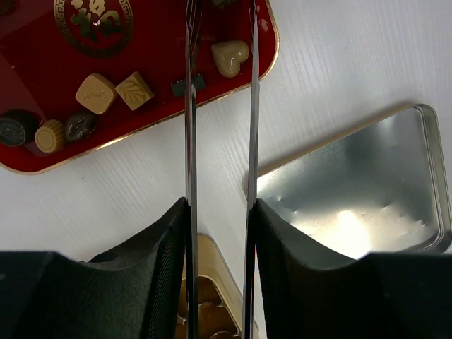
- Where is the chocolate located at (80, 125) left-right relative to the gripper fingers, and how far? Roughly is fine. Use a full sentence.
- The sideways correction needed to align the end effector with the chocolate located at (80, 125) is 11 centimetres to the left.
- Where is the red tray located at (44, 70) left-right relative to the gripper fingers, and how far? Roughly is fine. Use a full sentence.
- The sideways correction needed to align the end effector with the red tray located at (44, 70) is 14 centimetres to the left.
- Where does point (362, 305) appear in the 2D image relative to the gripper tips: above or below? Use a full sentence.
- In the 2D image, point (362, 305) is below the gripper tips.
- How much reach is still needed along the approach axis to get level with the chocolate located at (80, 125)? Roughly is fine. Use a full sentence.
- The forward distance from the fingertips along the approach axis to the chocolate located at (80, 125) is 9 centimetres.
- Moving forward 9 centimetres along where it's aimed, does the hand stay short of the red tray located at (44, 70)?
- yes
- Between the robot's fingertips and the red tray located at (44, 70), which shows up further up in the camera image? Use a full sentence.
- In the camera image, the red tray located at (44, 70) appears further up.
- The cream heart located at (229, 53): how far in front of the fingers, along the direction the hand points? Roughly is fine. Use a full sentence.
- Ignoring sideways offset, the cream heart located at (229, 53) is ahead of the fingertips along the gripper's pointing direction by 12 centimetres.
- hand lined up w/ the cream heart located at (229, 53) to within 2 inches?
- yes
